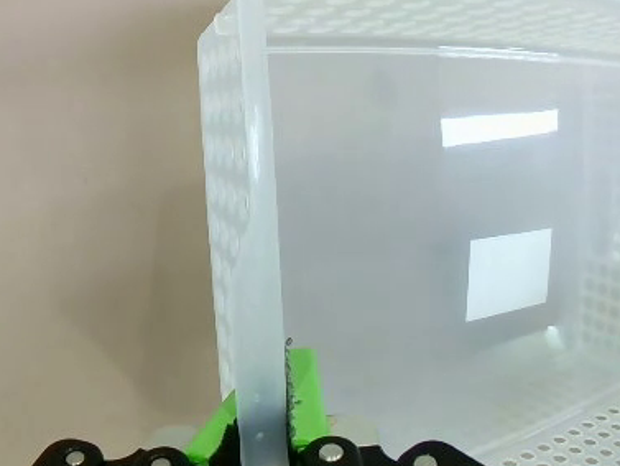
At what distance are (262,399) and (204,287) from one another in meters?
0.119

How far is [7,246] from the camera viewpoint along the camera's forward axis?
0.708 feet

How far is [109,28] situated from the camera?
0.688 feet

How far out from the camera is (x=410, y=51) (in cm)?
24.0

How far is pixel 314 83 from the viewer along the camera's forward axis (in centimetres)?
23.2

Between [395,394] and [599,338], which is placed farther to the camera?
[599,338]

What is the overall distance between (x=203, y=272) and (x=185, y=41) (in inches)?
3.64

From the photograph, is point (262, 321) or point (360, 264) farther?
point (360, 264)

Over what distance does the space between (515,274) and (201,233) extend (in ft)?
0.501

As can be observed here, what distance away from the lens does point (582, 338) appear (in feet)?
0.999

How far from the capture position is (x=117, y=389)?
0.789 ft

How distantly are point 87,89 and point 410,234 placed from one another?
0.482 feet

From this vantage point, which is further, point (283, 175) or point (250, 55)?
point (283, 175)

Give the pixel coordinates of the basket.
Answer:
[227,186]

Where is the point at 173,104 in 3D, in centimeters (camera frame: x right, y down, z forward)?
(-5.2, -5.0, 22.3)

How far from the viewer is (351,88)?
0.237 m

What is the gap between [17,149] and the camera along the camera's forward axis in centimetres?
20.9

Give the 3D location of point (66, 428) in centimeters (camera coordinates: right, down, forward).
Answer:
(-10.6, 8.7, 23.7)

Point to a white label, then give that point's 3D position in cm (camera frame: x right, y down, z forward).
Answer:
[508, 275], at (9.7, 2.1, 28.0)
